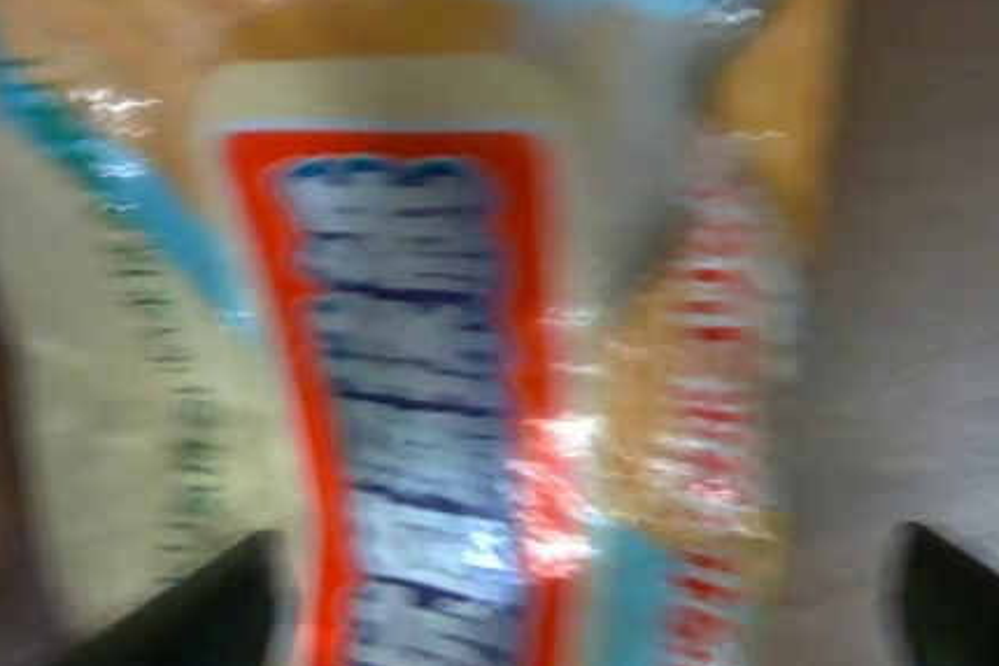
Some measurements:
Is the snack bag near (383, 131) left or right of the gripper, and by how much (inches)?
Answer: 0.9 left
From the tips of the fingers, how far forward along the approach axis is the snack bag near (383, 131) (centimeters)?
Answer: 1.2
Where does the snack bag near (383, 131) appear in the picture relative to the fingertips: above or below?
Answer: above
